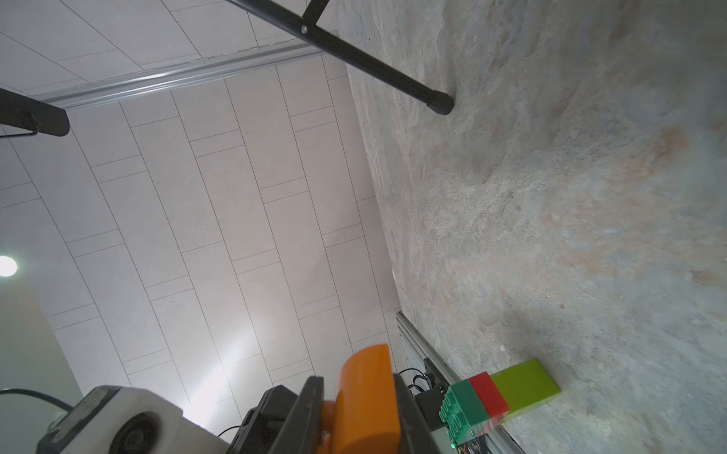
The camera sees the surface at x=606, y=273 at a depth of 0.17 m.
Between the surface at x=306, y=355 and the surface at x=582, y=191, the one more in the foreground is the surface at x=582, y=191.
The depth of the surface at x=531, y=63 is 0.18 m.
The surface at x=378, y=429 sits 0.07 m from the camera.
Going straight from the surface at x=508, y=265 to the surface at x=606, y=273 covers 0.09 m.
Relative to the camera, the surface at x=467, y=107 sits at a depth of 0.25 m.
